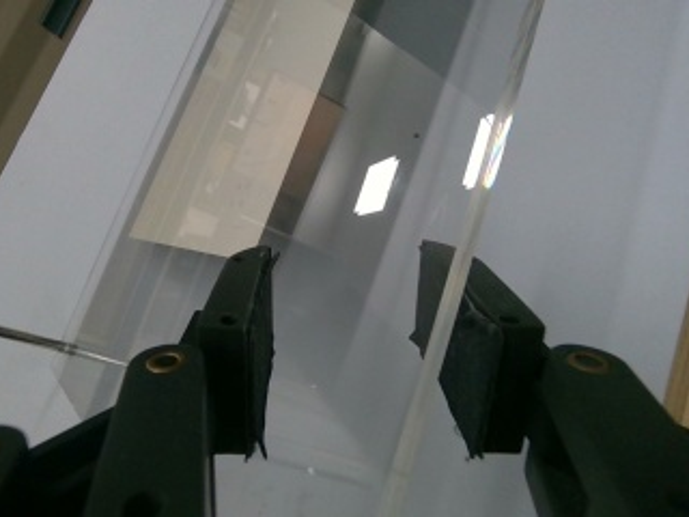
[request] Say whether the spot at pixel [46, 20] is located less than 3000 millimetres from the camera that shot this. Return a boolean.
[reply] True
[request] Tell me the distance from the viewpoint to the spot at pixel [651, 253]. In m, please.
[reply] 0.134 metres.
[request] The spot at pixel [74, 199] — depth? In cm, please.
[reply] 31.0 centimetres.
